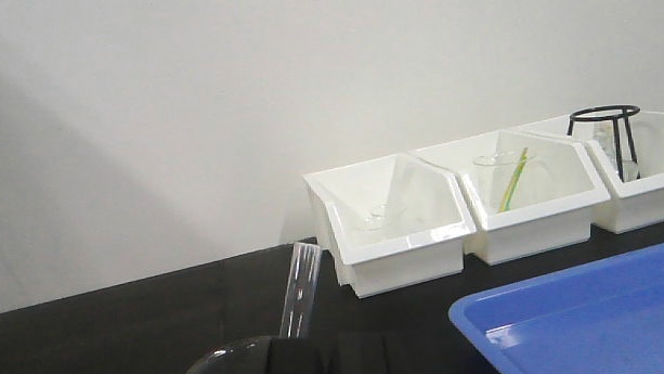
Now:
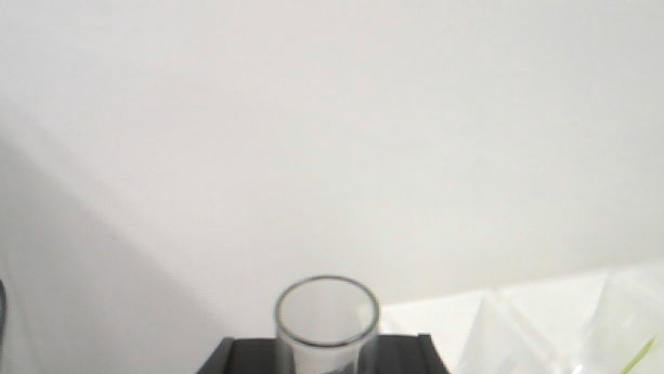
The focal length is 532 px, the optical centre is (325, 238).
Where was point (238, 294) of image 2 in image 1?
[184, 178]
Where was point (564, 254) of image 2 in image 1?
[468, 121]
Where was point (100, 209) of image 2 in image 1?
[47, 102]
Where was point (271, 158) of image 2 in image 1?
[200, 45]
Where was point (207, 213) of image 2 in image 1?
[147, 100]
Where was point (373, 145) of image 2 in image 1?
[291, 28]
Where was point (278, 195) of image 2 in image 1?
[211, 80]
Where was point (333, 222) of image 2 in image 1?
[263, 104]
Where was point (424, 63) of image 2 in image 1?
out of view
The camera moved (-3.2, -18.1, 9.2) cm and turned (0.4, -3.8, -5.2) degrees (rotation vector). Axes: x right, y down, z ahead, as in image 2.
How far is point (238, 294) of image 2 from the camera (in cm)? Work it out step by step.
Match in image 1: (184, 178)
Lens distortion: small
Without the rotation = (184, 178) rotated by (-0.4, 3.8, 5.2) degrees = (227, 172)
Shift in y = 172 − 294 = -122 px
Pixels from centre = 172 − 238 = -66 px
Depth = (focal length × move down − pixels from centre × move ahead) ÷ shift = (532 × (-18.1) − (-66) × 9.2) ÷ (-122) = (-9629.2 − (-607.2)) ÷ (-122) = -9022 ÷ (-122) = 74.0 cm
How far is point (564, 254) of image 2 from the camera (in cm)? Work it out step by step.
Match in image 1: (468, 121)
Lens distortion: small
Without the rotation = (468, 121) rotated by (-0.4, 3.8, 5.2) degrees = (516, 138)
Shift in y = 138 − 254 = -116 px
Pixels from centre = 138 − 238 = -100 px
Depth = (focal length × move down − pixels from centre × move ahead) ÷ shift = (532 × (-18.1) − (-100) × 9.2) ÷ (-116) = (-9629.2 − (-920)) ÷ (-116) = -8709.2 ÷ (-116) = 75.1 cm
